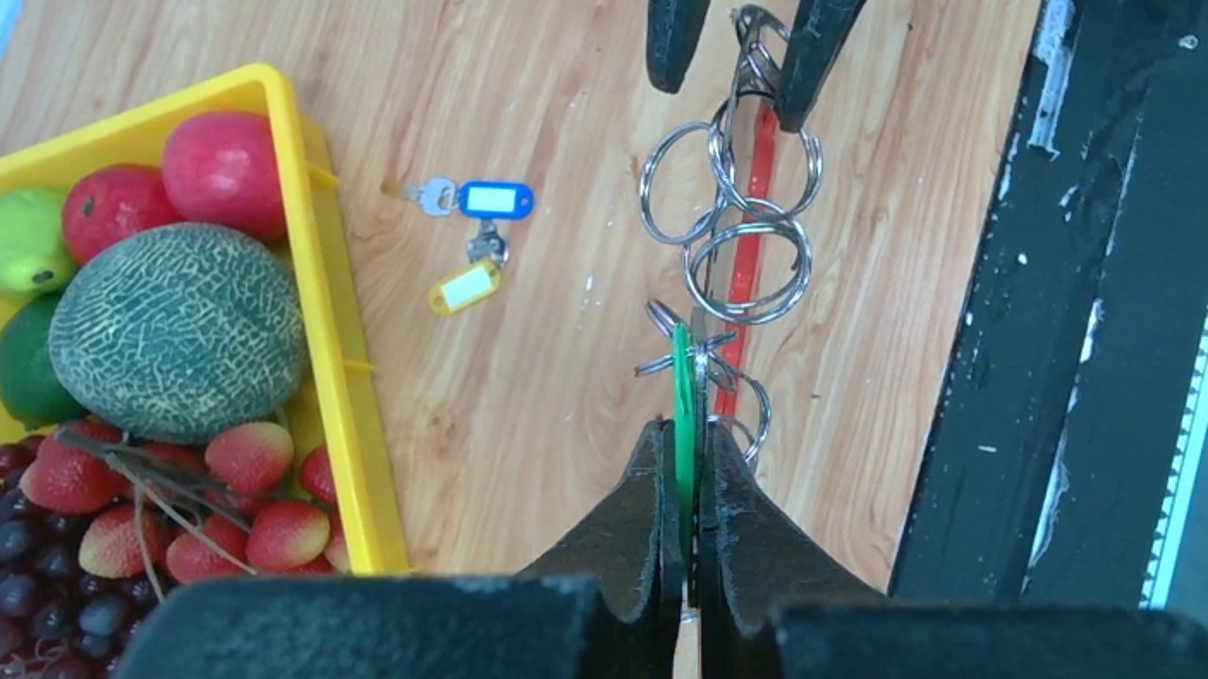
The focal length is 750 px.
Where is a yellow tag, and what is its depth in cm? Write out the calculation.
Pixel: (468, 286)
Edge pixels: (431, 307), (499, 269)
Span in the image = √((499 - 431)² + (307 - 269)²) = 78 px
True span ≈ 4.9 cm
Distance = focal length × true span / span in the image = 750 × 4.9 / 78 = 47.1 cm
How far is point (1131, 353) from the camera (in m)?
0.388
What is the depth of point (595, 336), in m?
0.442
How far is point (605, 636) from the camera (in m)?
0.040
